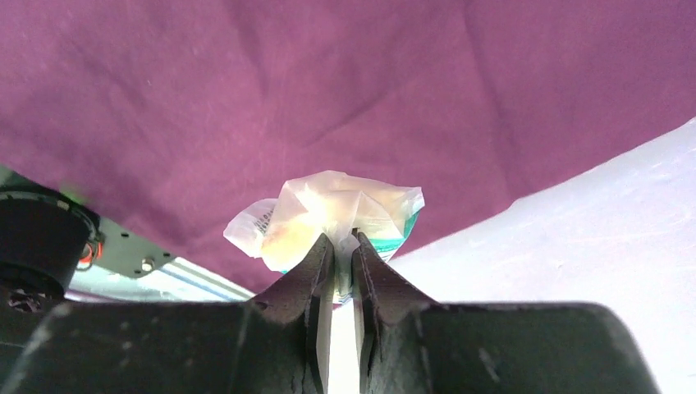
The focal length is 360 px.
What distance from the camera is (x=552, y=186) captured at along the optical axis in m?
0.348

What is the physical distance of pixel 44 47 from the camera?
7.29 inches

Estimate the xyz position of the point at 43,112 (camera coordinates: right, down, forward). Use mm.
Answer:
(-181, -51, 211)

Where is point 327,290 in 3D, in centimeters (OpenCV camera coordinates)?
(-0.6, 2.9, 11.2)

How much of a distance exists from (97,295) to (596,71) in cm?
48.3

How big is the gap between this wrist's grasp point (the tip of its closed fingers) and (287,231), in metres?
0.024

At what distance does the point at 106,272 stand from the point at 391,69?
317 mm

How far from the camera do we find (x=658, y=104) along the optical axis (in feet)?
0.939

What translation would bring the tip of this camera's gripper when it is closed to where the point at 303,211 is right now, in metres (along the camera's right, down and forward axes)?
(-0.017, -0.011, 0.000)

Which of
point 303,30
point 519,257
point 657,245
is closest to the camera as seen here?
point 303,30

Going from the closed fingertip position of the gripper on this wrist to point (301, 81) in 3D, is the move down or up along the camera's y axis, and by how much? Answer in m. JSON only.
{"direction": "up", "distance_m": 0.090}

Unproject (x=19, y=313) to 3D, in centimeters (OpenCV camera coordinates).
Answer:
(-16.9, 6.0, 18.2)

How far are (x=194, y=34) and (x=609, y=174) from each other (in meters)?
0.384

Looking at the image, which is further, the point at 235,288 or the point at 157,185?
the point at 235,288

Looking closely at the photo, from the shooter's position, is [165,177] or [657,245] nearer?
[165,177]

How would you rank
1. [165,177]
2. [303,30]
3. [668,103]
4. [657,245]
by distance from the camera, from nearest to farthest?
[303,30] < [165,177] < [668,103] < [657,245]

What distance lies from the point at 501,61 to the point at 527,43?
0.018m

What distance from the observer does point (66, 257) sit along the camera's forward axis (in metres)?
0.238

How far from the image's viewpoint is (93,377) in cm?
3.0

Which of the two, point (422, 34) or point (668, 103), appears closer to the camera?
point (422, 34)

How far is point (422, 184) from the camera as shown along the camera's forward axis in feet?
1.021

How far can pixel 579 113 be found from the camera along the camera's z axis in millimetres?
281

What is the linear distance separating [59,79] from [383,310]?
230 millimetres

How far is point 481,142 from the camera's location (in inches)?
11.24

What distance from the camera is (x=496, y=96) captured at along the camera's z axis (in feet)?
0.835

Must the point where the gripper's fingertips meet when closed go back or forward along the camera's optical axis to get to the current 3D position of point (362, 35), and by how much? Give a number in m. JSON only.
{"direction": "forward", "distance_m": 0.058}

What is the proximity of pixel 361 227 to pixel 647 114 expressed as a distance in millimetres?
297
